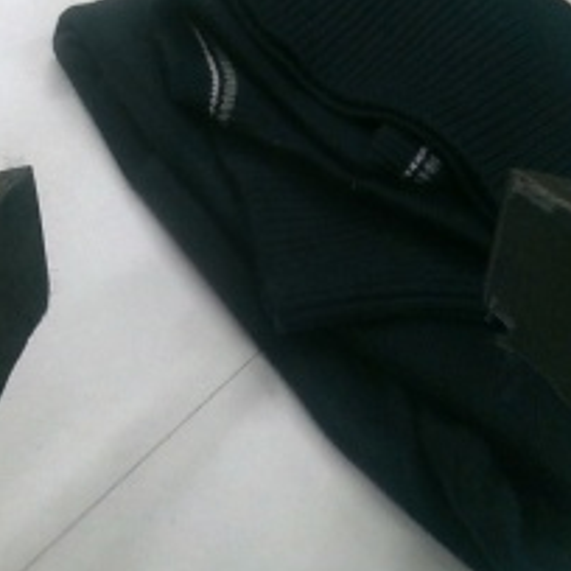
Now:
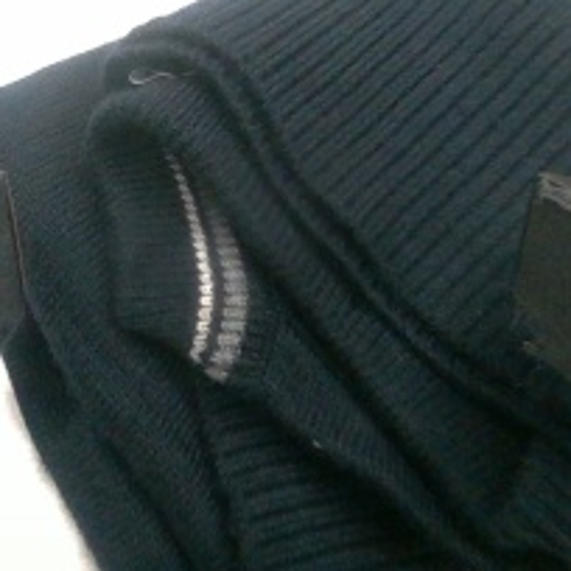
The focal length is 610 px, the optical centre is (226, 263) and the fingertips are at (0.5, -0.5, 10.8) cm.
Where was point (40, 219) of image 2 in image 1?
[125, 57]
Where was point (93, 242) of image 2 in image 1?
[155, 63]
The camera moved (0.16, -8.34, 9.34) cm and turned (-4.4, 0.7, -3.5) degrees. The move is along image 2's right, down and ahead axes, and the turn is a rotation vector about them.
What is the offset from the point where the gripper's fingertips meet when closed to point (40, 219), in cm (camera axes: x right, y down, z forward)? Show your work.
Same point in image 1: (125, 57)
Lens distortion: small
With the camera's turn undone = (125, 57) rotated by (4.4, -0.7, 3.5) degrees = (129, -3)
Parallax in y = -3 - 219 = -222 px
Pixels from centre = -3 - 263 = -266 px
Depth = (focal length * move down - pixels from centre * move ahead) / parallax = (610 * (-8.34) - (-266) * 9.34) / (-222) = (-5087.4 - (-2484.44)) / (-222) = -2602.96 / (-222) = 11.7 cm
Right of the camera = (x - centre x) * depth / focal length = (40 - 226) * 11.7 / 610 = -3.6 cm
Down from the camera = (y - centre y) * depth / focal length = (219 - 263) * 11.7 / 610 = -0.8 cm
From the fingertips = (right, down, depth) - fingertips = (-3.6, -0.8, 11.7) - (0.5, -0.5, 10.8) = (-4.1, -0.3, 0.9) cm
Between the fingers? maybe
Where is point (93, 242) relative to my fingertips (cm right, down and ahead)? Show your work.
Same point in image 1: (155, 63)
Lens distortion: small
With the camera's turn undone = (155, 63) rotated by (4.4, -0.7, 3.5) degrees = (159, 5)
Parallax in y = 5 - 242 = -237 px
Pixels from centre = 5 - 263 = -258 px
Depth = (focal length * move down - pixels from centre * move ahead) / parallax = (610 * (-8.34) - (-258) * 9.34) / (-237) = (-5087.4 - (-2409.72)) / (-237) = -2677.68 / (-237) = 11.3 cm
Right of the camera = (x - centre x) * depth / focal length = (93 - 226) * 11.3 / 610 = -2.5 cm
Down from the camera = (y - centre y) * depth / focal length = (242 - 263) * 11.3 / 610 = -0.4 cm
From the fingertips = (right, down, depth) - fingertips = (-2.5, -0.4, 11.3) - (0.5, -0.5, 10.8) = (-3.0, 0.1, 0.5) cm
Between the fingers? maybe
